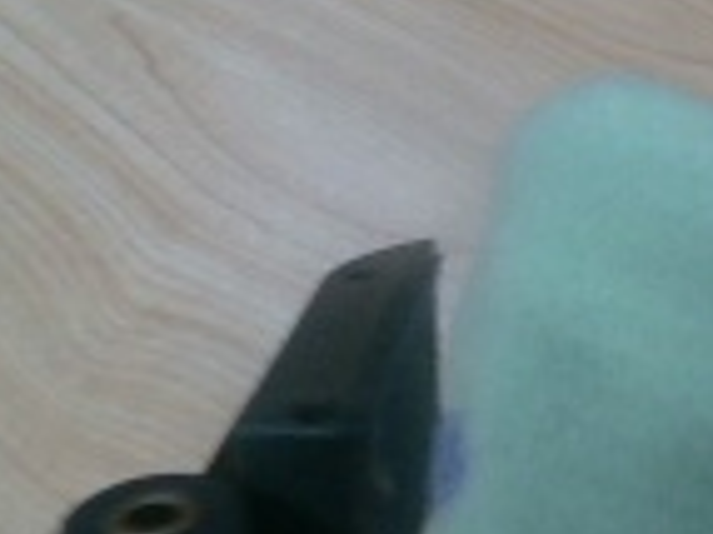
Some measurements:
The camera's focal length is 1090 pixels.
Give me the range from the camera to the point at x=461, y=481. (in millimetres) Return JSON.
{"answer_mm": 159}
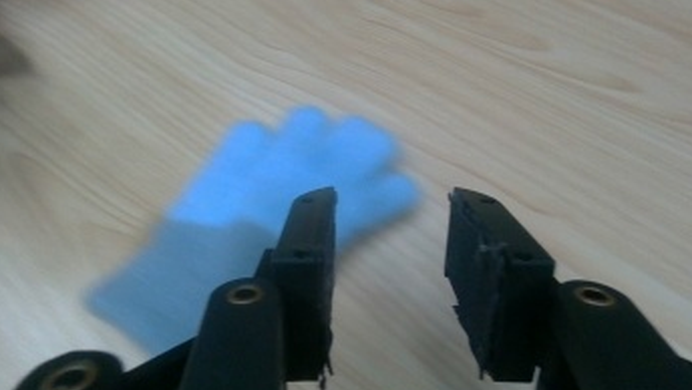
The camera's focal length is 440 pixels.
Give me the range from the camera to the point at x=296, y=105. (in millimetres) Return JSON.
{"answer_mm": 219}
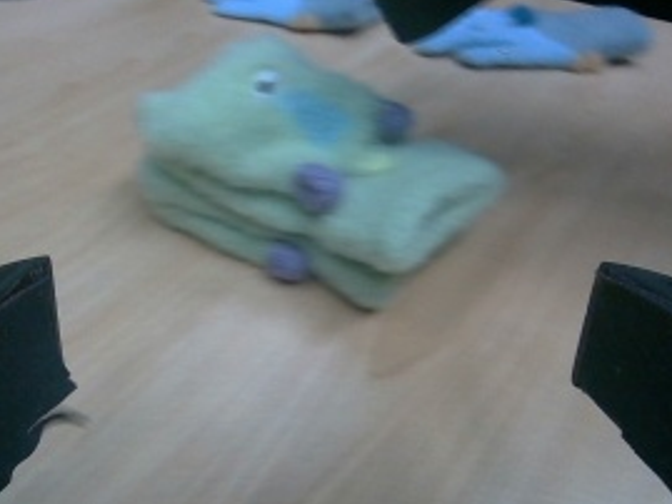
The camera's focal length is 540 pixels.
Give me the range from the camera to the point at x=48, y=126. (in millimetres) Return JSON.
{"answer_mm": 245}
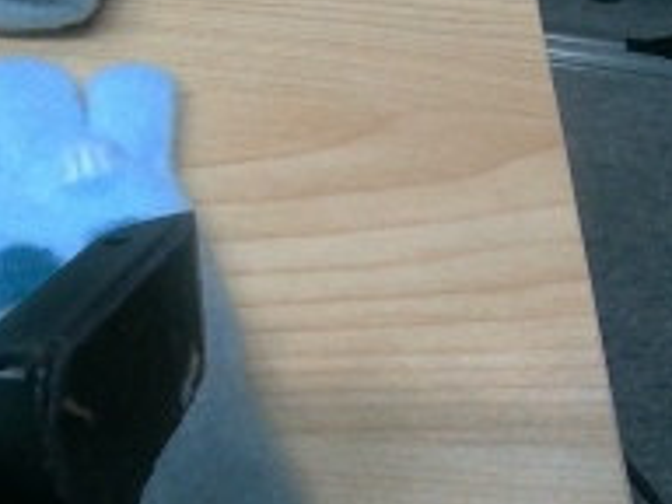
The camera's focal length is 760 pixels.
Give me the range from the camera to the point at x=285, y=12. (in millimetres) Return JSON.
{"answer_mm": 207}
